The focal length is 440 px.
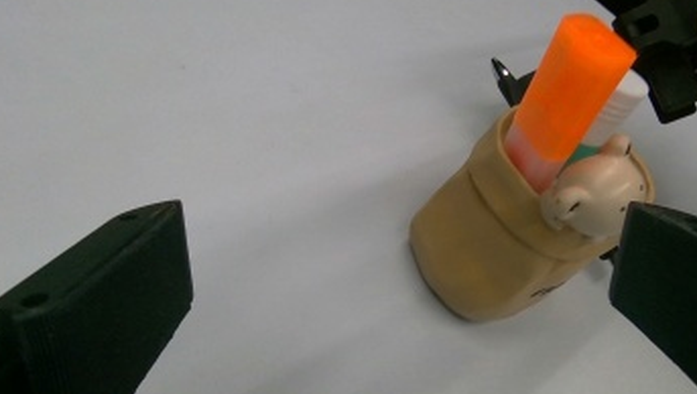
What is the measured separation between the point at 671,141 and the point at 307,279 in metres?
0.341

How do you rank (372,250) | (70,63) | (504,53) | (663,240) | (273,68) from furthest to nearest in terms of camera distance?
(504,53) > (273,68) > (70,63) > (372,250) > (663,240)

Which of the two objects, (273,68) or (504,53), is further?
(504,53)

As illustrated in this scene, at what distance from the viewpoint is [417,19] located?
1.193 feet

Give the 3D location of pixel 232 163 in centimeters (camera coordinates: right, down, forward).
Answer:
(-5.8, -1.7, 22.7)

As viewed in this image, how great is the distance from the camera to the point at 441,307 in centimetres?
20.6

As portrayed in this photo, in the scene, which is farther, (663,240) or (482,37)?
(482,37)

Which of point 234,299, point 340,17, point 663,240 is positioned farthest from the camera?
point 340,17

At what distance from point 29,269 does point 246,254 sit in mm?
81

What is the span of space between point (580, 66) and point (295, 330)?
0.462 ft

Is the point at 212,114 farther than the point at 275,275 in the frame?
Yes

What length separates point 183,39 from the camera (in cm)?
27.6

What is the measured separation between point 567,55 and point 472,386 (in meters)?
0.138

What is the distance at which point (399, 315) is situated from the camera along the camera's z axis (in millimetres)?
198

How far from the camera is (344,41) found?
318mm

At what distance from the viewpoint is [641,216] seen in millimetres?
82

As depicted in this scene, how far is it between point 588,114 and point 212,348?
15.6 centimetres

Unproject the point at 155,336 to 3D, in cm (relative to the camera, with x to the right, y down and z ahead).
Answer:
(-3.5, 2.5, 8.0)

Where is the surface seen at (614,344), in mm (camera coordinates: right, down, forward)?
(138, 76, 217)

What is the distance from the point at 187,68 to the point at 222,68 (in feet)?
0.063

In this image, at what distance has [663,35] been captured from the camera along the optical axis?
0.652ft

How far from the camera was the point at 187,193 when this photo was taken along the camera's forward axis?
210mm

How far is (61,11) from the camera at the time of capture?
0.264m
